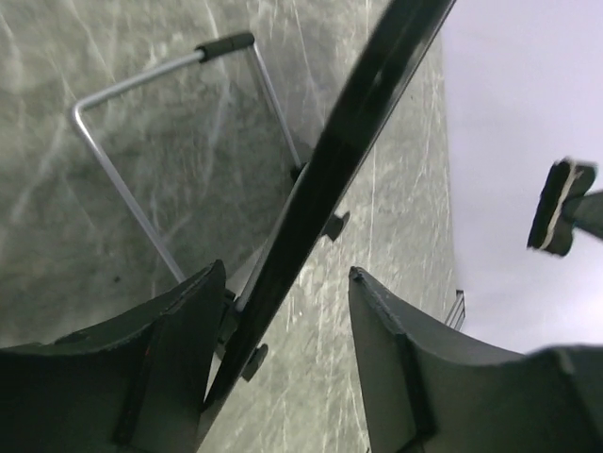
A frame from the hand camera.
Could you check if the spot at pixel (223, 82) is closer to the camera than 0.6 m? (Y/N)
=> Y
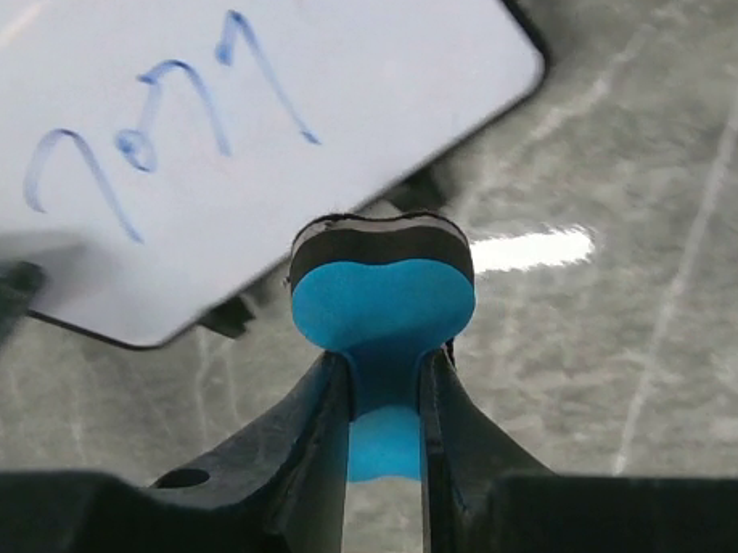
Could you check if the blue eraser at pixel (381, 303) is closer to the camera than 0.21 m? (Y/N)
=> Y
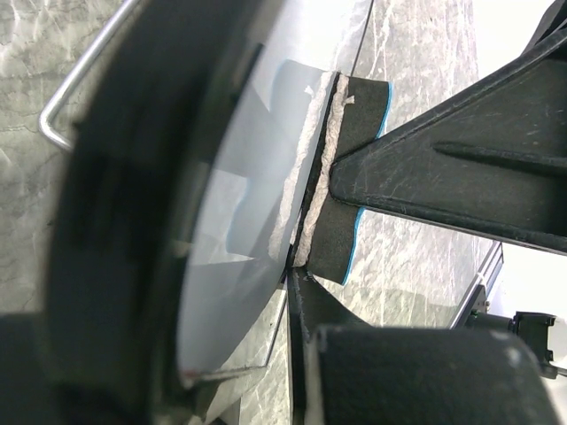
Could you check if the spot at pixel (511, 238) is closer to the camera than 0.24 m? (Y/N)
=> Y
